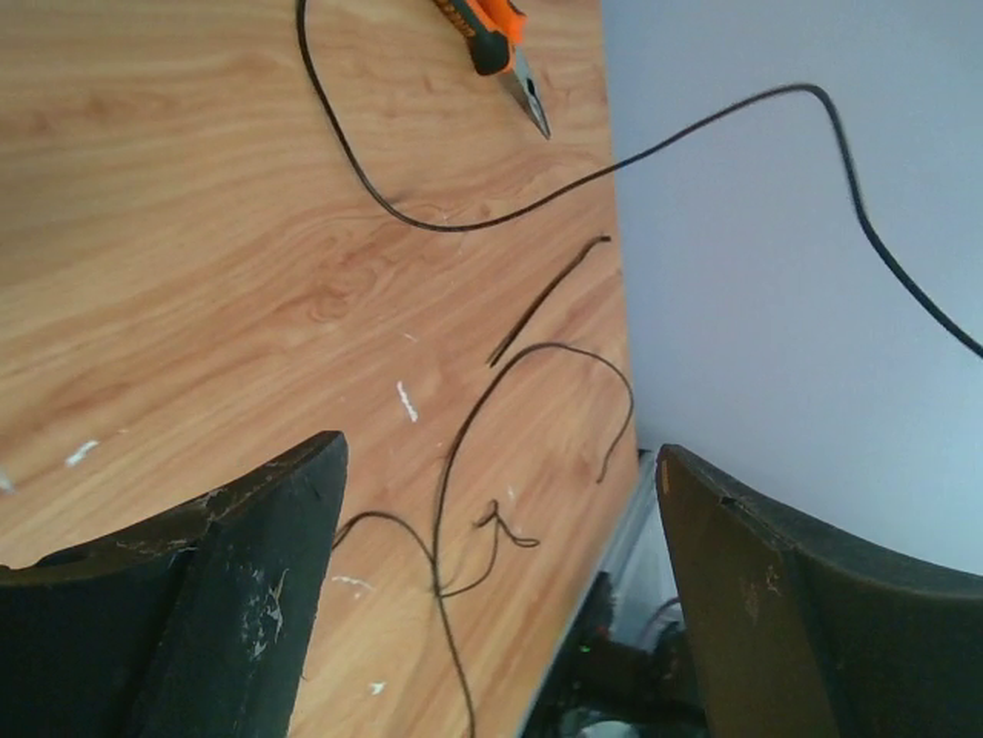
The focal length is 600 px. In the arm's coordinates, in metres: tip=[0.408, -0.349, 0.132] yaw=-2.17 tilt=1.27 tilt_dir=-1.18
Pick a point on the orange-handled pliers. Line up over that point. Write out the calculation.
Orange-handled pliers: pixel (496, 29)
Going straight down, the gripper lands at: (205, 429)
Offset right in the picture ≈ 0.144 m
Offset up in the picture ≈ 0.218 m
Picture right, in the arm's axes = (cos(yaw), sin(yaw)) = (cos(-2.17), sin(-2.17)) = (-0.564, -0.826)
Picture up, in the arm's axes = (-sin(yaw), cos(yaw)) = (0.826, -0.564)
Move = offset right × picture right + offset up × picture up = 0.144 × (-0.564, -0.826) + 0.218 × (0.826, -0.564) = (0.099, -0.242) m
Target = tip + move = (0.408, -0.349) + (0.099, -0.242) = (0.507, -0.591) m
Length of the move = √(0.099² + (-0.242)²) = 0.261 m
Lined up before moving (within 0.02 m)? 0.261 ≥ 0.02, so no
